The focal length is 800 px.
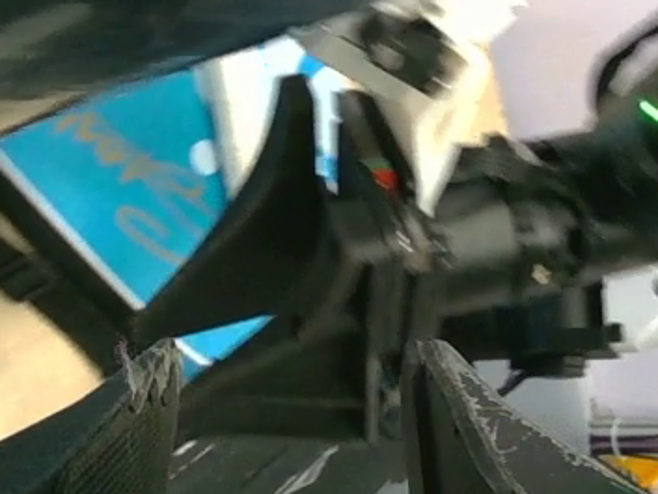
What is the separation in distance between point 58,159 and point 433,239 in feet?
0.663

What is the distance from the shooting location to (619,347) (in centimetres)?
50.8

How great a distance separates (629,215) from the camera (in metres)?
0.239

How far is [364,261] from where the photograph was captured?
0.226m

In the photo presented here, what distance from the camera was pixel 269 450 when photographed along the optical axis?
46.7 centimetres

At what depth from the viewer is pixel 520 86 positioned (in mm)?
823

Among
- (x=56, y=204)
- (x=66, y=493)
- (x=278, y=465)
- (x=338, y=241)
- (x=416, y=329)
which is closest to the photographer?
(x=66, y=493)

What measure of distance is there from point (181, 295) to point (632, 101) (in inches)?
6.75

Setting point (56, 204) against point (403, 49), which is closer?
point (403, 49)

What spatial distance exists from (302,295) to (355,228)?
0.111 feet

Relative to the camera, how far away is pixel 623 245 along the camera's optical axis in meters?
0.252

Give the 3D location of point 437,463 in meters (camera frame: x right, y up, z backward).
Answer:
(0.016, -0.032, -0.121)

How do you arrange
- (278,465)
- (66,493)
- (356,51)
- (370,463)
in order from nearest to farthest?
(66,493) → (356,51) → (278,465) → (370,463)

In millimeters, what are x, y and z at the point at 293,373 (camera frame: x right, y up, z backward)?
(-11, -41, -264)

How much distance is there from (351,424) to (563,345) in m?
0.271

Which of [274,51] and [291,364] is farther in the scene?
[274,51]

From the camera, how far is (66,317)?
14.42 inches

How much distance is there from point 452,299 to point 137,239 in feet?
0.617

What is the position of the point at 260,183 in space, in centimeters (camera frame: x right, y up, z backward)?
(-2.4, 2.2, -28.0)

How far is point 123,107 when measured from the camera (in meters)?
0.400

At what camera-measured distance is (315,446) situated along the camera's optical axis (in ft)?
1.631

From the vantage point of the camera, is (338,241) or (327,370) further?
(327,370)

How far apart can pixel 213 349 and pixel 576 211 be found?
0.707ft
